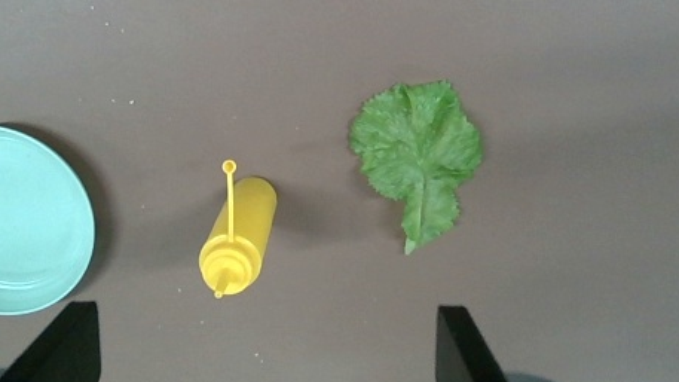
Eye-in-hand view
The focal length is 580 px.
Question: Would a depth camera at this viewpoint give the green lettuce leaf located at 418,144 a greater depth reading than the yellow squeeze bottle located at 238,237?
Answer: Yes

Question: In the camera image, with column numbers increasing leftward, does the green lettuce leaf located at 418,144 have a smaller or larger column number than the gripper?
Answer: Smaller

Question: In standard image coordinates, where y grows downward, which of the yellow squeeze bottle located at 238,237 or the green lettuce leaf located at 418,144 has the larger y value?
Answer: The yellow squeeze bottle

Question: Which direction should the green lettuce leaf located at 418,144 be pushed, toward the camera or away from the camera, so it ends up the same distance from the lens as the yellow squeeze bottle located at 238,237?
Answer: Toward the camera

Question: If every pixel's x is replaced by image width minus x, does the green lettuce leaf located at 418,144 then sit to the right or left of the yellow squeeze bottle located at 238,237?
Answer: Left

